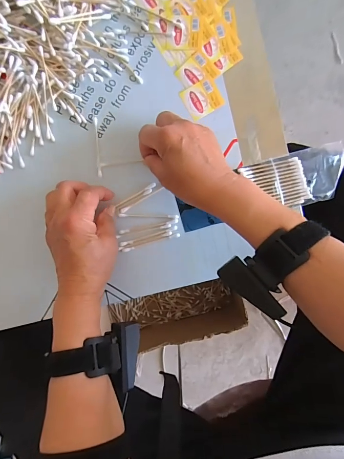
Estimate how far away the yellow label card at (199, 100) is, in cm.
35.7
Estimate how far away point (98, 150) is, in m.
0.356
